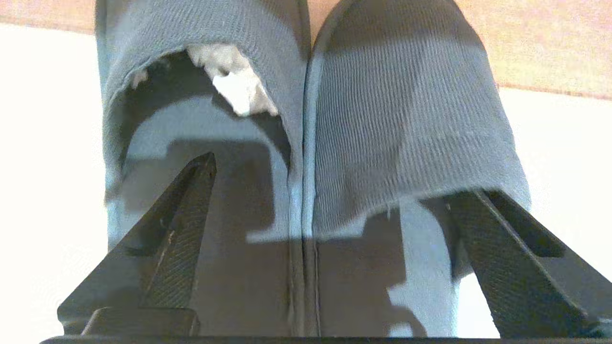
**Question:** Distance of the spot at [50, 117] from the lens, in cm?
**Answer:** 13.2 centimetres

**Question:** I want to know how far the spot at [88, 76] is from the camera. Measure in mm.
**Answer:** 140 millimetres

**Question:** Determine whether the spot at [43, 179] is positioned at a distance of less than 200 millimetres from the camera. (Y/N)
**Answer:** Y

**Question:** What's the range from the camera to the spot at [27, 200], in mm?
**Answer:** 126 millimetres

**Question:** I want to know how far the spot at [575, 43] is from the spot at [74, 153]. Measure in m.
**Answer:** 0.333 metres

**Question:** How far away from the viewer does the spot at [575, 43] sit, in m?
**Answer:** 0.232 metres

